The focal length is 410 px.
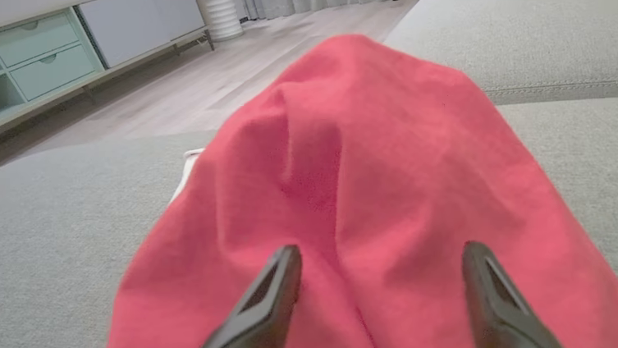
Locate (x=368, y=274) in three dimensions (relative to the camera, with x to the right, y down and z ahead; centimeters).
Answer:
(1.4, 2.4, 9.3)

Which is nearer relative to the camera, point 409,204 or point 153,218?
point 409,204

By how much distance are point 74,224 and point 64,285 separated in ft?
0.256

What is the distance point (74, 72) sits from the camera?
2.225 m

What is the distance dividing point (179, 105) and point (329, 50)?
2063mm

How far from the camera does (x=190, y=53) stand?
127.43 inches

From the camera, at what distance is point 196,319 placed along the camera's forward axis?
0.120m

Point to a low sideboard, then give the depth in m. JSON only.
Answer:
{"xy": [38, 43], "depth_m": 2.085}

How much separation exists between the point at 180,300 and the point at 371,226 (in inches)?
2.53

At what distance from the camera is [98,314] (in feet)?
0.716

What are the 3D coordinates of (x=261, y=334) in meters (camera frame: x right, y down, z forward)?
(-0.009, 0.032, 0.079)

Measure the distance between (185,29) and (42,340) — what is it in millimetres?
2972

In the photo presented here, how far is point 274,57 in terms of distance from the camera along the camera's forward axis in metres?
2.507

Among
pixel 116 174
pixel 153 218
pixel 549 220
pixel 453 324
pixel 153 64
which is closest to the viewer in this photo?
pixel 453 324

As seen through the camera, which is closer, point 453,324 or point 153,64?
point 453,324

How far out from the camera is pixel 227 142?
126 millimetres

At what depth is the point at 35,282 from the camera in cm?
26.3

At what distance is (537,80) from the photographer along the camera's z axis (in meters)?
0.468
